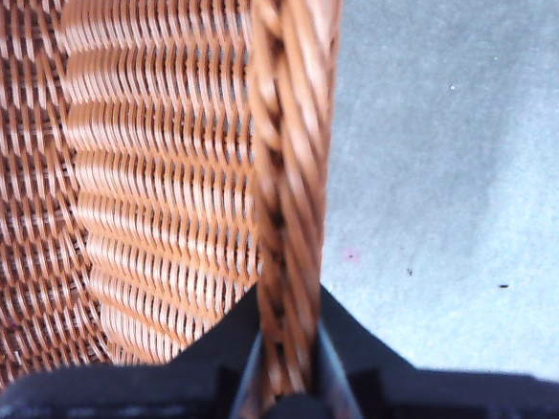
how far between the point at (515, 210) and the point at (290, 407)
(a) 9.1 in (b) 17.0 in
a
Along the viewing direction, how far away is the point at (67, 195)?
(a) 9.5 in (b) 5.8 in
a
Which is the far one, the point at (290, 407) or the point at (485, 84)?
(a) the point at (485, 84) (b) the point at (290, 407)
a
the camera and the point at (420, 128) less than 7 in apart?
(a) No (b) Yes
a
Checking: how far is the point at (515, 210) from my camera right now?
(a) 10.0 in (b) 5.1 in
a
